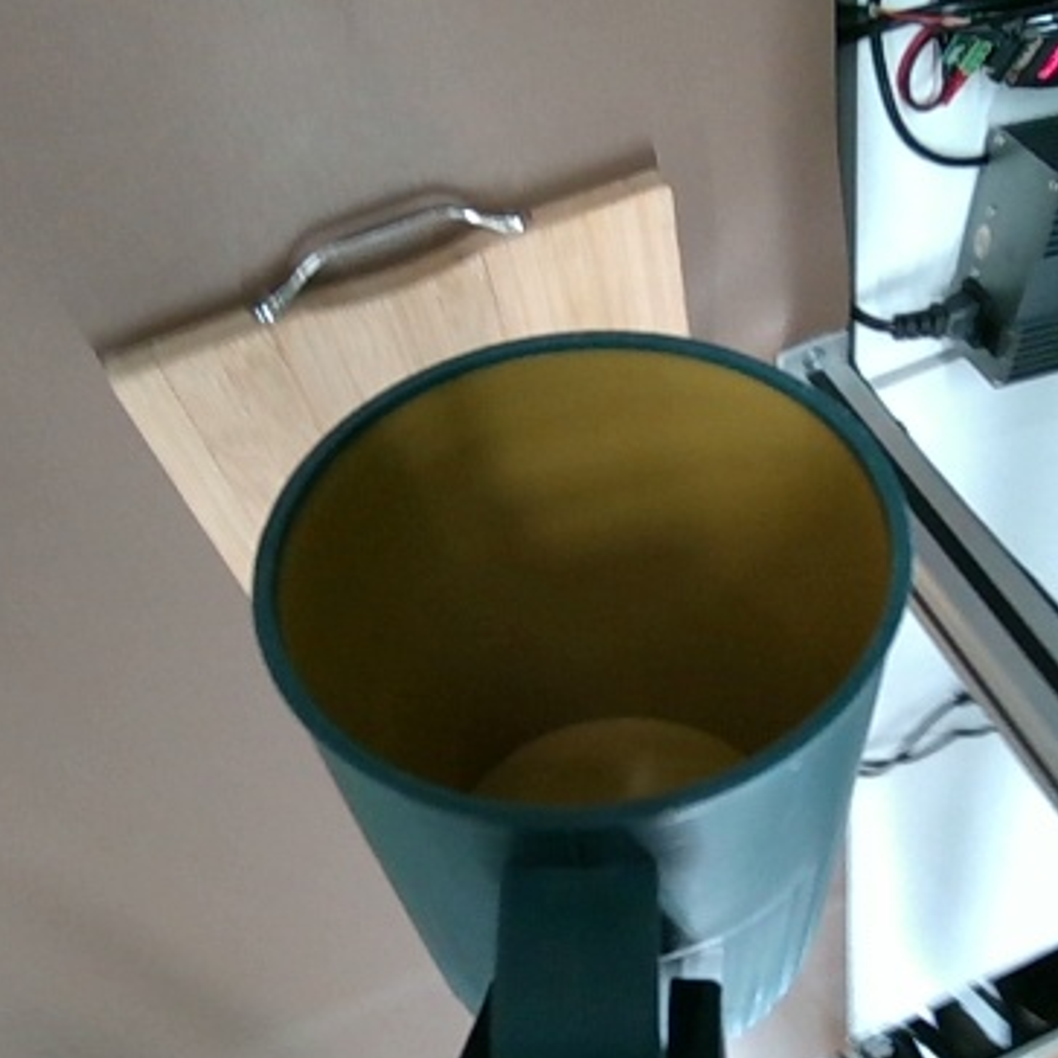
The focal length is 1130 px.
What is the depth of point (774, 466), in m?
0.162
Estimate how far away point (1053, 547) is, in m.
0.843
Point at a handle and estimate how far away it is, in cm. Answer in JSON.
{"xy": [440, 213], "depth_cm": 45.0}
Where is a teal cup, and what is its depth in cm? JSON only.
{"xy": [582, 588], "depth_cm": 18.9}
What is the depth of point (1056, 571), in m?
0.869
